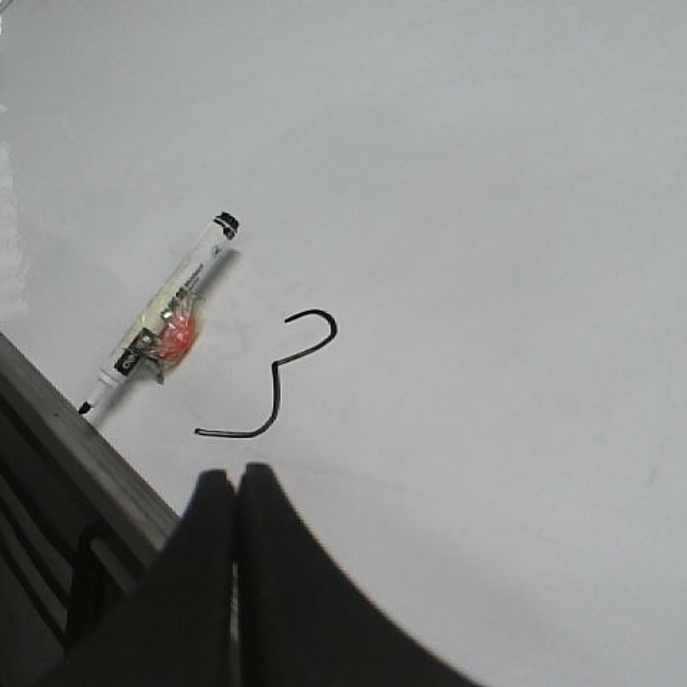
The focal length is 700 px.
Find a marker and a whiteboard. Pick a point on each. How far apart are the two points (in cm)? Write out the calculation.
Marker: pixel (221, 232), depth ≈ 39.6 cm
Whiteboard: pixel (458, 178), depth ≈ 36.4 cm
Offset across the image ≈ 12.6 cm
Depth offset = 39.6 - 36.4 = 3.2 cm
Straight-line distance = √(offset across the image² + depth offset²) = √(12.6² + 3.2²) = 13.0 cm
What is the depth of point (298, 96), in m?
0.471
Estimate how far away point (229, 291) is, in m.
0.405
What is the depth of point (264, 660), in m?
0.066
